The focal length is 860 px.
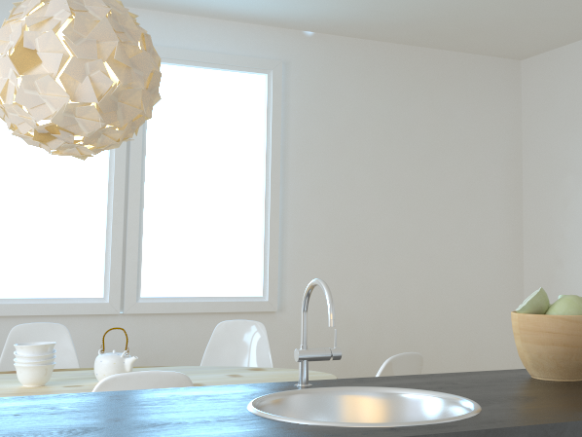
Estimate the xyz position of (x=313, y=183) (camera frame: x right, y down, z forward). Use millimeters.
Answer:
(149, -226, 5548)

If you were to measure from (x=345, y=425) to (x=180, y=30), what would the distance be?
428cm

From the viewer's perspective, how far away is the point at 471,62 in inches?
238

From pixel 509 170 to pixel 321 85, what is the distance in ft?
5.13

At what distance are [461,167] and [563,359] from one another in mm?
4275

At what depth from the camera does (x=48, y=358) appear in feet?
11.0

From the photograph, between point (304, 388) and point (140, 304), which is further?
point (140, 304)

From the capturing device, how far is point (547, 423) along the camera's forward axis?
1.33 meters

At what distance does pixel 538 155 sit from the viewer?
599cm

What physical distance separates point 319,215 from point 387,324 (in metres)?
0.86

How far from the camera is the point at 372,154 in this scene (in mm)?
5712

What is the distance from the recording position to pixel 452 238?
5.91 m

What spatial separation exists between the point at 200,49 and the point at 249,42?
322mm

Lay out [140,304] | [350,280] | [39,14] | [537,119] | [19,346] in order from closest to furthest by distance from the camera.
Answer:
[39,14]
[19,346]
[140,304]
[350,280]
[537,119]

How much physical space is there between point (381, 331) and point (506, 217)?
4.17ft

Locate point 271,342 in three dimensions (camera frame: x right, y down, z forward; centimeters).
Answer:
(-12, 76, 540)

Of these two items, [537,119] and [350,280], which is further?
[537,119]

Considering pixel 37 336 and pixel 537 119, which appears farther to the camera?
pixel 537 119

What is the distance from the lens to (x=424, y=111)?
5.88 meters

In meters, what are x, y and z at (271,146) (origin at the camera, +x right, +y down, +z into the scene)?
(-0.12, -0.45, 5.40)

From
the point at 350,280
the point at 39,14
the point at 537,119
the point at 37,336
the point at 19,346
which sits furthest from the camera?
the point at 537,119

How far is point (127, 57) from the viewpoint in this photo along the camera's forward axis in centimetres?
314

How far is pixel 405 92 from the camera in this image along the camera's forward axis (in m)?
5.83
